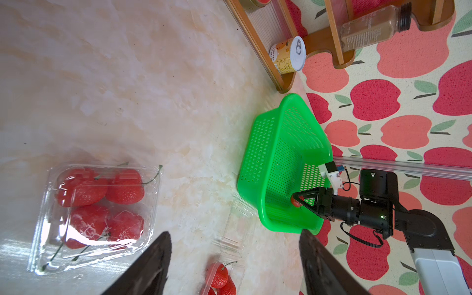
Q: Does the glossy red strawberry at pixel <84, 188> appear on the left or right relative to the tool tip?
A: Left.
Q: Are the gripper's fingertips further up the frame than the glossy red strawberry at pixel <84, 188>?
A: No.
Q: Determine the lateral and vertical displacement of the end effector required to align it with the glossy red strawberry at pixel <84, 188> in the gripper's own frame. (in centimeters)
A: 14.9 cm left and 2.3 cm down.
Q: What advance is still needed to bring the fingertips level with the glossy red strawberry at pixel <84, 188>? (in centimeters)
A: Roughly 6.6 cm.
